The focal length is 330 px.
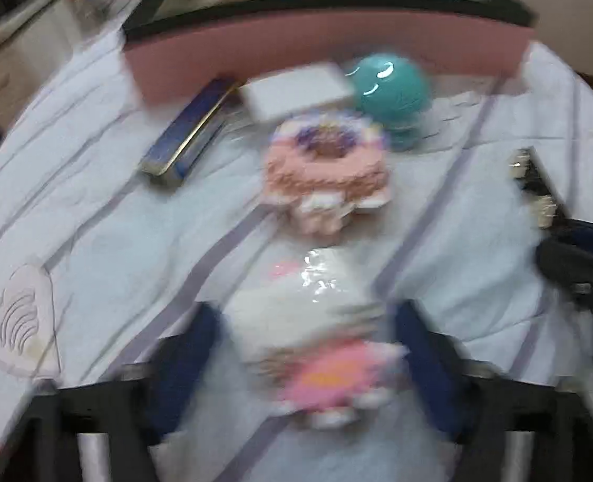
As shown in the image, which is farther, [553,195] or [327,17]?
[327,17]

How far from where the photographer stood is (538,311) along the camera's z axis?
10.5 cm

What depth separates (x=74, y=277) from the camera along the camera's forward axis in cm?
12.4

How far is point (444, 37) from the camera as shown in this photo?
0.165 metres

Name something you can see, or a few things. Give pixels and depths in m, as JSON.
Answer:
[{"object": "white-and-pink toy", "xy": [316, 339], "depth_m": 0.089}]

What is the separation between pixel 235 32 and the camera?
0.154m

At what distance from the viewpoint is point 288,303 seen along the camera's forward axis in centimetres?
9.5

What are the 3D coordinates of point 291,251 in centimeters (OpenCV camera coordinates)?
(-0.2, 0.4, 12.6)

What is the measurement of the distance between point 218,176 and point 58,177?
108 mm

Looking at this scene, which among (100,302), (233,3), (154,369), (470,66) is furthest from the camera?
(470,66)

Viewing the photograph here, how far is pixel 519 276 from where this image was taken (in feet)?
0.372

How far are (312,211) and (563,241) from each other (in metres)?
0.118

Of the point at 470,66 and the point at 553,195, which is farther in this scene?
the point at 470,66

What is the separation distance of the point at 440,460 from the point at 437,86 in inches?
7.84

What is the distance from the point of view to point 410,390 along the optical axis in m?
0.097

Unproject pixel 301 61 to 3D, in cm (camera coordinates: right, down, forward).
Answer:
(0.2, -10.9, 17.6)

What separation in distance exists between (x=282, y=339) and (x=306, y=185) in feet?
0.190

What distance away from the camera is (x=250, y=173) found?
0.480 feet
